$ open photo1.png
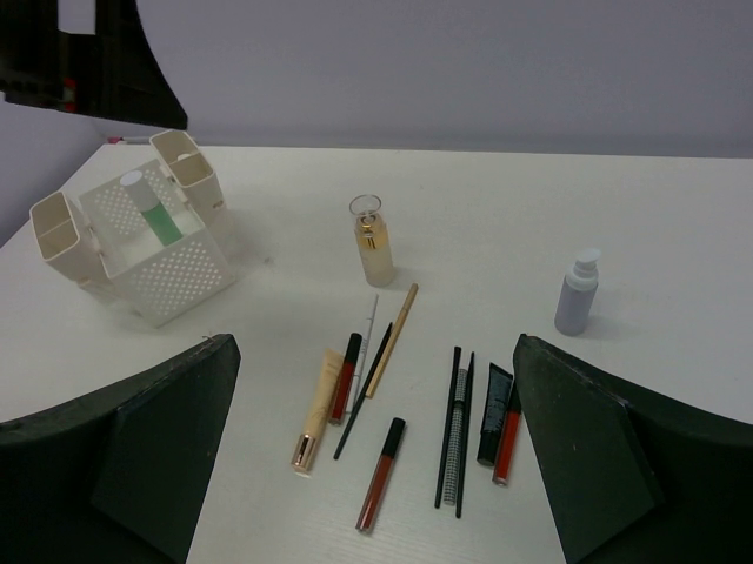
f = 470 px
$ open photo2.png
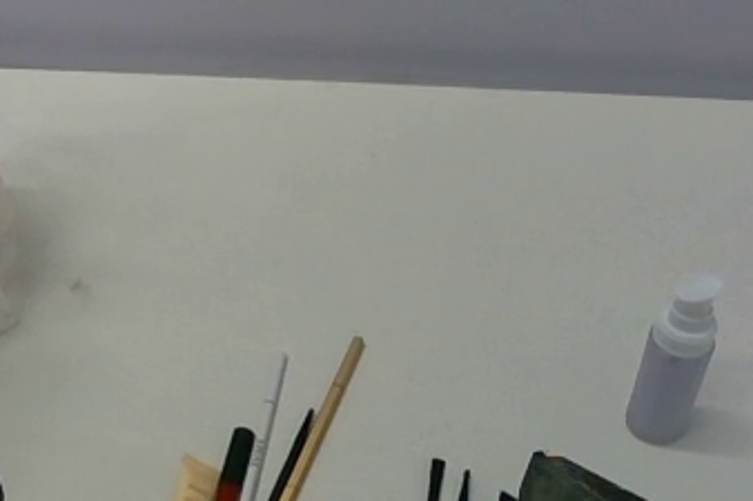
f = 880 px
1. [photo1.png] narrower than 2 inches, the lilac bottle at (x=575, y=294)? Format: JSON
{"estimate": true}
